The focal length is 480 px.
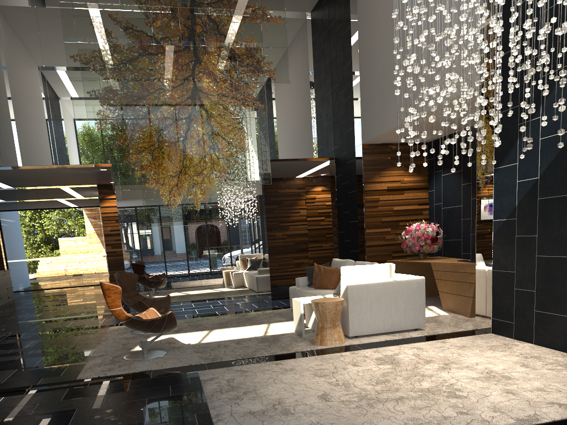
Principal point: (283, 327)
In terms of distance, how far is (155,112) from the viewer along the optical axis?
7.93 metres

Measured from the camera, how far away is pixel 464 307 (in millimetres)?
6779

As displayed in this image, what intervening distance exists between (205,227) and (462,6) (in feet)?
21.3

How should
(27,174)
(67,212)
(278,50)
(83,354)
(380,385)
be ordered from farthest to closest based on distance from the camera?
(67,212), (27,174), (278,50), (83,354), (380,385)

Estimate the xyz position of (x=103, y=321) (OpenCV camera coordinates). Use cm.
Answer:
(-326, -11, 864)

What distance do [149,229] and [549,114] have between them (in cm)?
683

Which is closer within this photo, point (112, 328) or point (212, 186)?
point (112, 328)

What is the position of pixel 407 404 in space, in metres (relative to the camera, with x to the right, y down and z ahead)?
(0.91, 0.57, 3.50)

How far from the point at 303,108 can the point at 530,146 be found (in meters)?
6.96

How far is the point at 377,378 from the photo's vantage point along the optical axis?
13.7ft

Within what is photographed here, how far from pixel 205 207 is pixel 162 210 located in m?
0.73

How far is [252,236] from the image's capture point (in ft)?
31.4

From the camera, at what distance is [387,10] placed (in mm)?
7082

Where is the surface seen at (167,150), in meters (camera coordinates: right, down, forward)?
(-1.96, -2.98, 8.07)

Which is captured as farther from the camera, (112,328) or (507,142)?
(112,328)

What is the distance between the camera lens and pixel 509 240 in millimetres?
5151

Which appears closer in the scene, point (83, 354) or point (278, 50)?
point (83, 354)

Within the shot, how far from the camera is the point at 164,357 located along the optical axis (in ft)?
18.0

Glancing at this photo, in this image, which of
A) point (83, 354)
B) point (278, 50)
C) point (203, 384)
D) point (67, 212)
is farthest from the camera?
point (67, 212)

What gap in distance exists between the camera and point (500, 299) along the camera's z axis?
539 centimetres

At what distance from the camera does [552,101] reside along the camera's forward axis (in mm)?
4410

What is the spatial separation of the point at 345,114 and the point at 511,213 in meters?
4.98

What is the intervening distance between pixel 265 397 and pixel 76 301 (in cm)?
1005
